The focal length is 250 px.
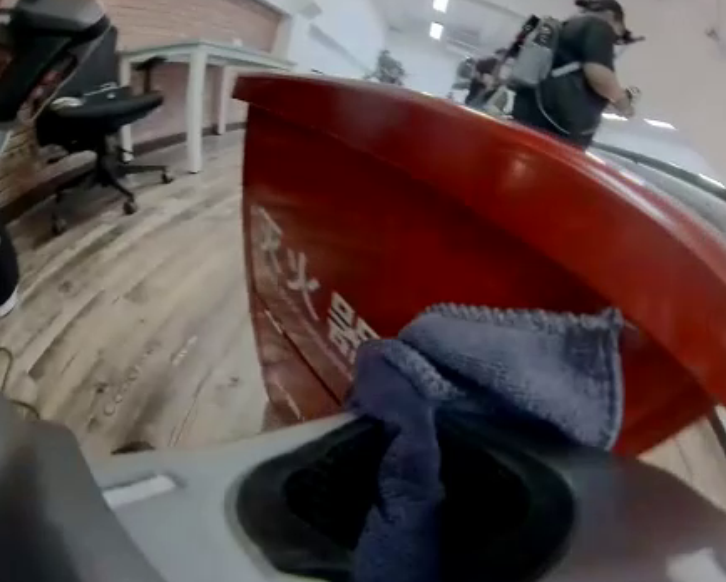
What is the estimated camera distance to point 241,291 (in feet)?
2.408

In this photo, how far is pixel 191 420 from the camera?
441 mm

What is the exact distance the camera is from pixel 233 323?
641mm

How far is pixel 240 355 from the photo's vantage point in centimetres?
57.6

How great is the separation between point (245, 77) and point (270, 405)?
0.527 metres

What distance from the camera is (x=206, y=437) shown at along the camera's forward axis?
1.397 feet

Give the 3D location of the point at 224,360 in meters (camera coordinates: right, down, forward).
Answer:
(-0.318, 0.157, 0.557)

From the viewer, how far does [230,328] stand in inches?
24.75

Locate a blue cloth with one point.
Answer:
[506,370]

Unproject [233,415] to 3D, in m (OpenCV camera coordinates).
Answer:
(-0.264, 0.245, 0.469)

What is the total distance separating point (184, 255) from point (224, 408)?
1.935 ft

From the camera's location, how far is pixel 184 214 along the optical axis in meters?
1.006

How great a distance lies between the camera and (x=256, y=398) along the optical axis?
505mm
